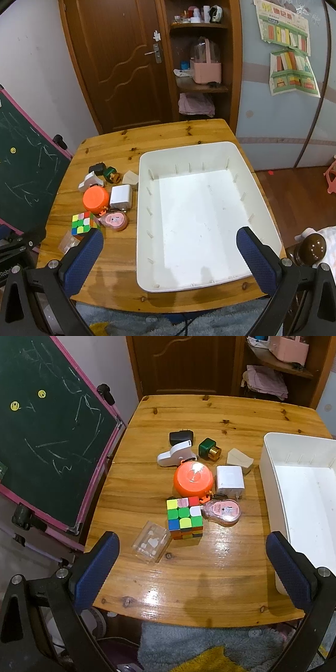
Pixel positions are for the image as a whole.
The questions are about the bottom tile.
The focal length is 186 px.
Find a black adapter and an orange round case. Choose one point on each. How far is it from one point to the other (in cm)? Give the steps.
Black adapter: pixel (180, 436), depth ≈ 44.6 cm
Orange round case: pixel (193, 479), depth ≈ 34.8 cm
Offset across the image ≈ 10.9 cm
Depth offset = 44.6 - 34.8 = 9.8 cm
Straight-line distance = sqrt(offset across the image^2 + depth offset^2) = sqrt(10.9^2 + 9.8^2) = 14.7 cm
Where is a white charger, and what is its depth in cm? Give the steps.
Location: (230, 479)
Edges: (216, 482), (244, 483)
Size in pixels = sqrt((244 - 216)^2 + (483 - 482)^2) = 28 px
Actual size ≈ 5.6 cm
Distance from the camera = focal length * actual size / size in pixels = 186 * 5.6 / 28 = 37.2 cm
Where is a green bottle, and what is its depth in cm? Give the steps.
Location: (209, 449)
Edges: (199, 444), (219, 455)
Size in pixels = sqrt((219 - 199)^2 + (455 - 444)^2) = 23 px
Actual size ≈ 5.3 cm
Distance from the camera = focal length * actual size / size in pixels = 186 * 5.3 / 23 = 42.9 cm
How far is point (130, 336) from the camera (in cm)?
107.0
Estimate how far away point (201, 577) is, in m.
0.284
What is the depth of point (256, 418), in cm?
52.0
